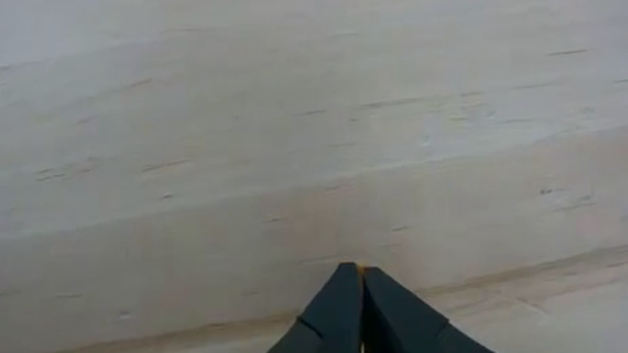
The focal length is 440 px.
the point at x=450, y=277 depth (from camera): 0.108 m
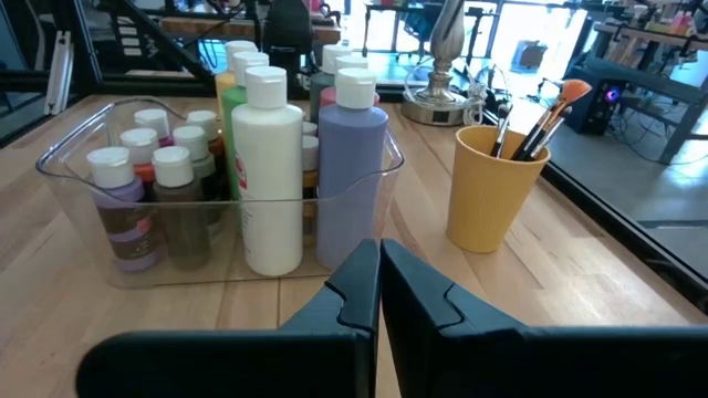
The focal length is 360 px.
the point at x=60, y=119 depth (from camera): 0.558 m
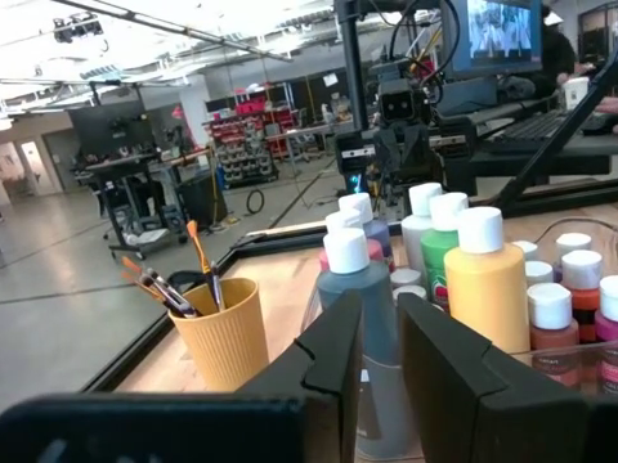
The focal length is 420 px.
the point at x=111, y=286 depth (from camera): 2.809 m
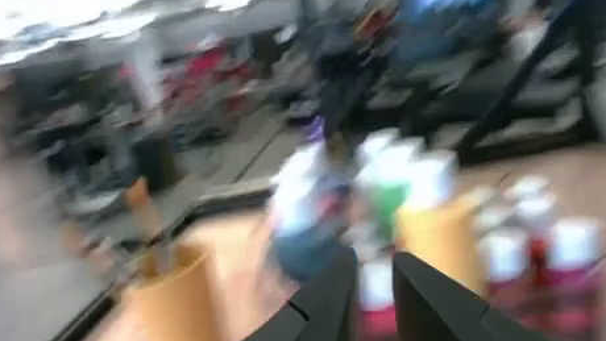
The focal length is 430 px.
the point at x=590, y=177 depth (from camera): 0.472 m
